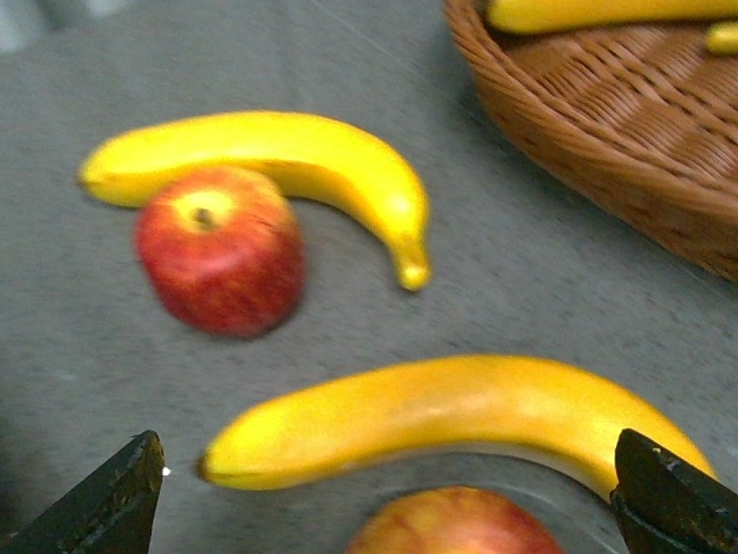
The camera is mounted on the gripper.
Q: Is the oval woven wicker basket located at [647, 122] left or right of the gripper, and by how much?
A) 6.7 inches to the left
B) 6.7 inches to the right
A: B
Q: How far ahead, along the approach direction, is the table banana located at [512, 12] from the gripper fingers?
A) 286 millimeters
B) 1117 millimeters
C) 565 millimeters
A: A
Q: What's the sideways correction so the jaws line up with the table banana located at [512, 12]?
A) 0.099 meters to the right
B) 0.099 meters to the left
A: A
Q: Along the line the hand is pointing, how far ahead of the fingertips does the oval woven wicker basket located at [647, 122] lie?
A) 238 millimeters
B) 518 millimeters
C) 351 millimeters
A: A
